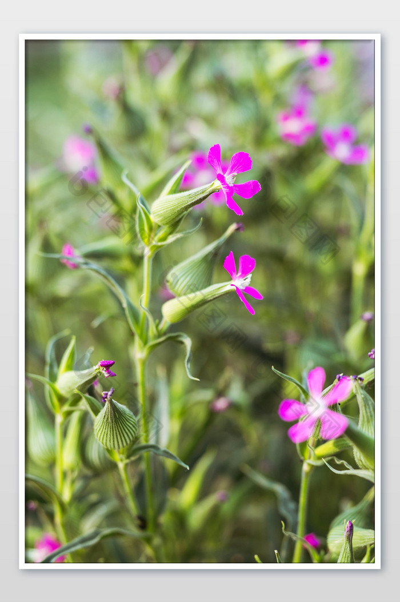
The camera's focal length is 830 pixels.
| the pink flower located at (x=317, y=409) grasp width (inches) | 0.5 |
| real length of the ribbed seed pod located at (x=197, y=267) (inches) | 0.6 |
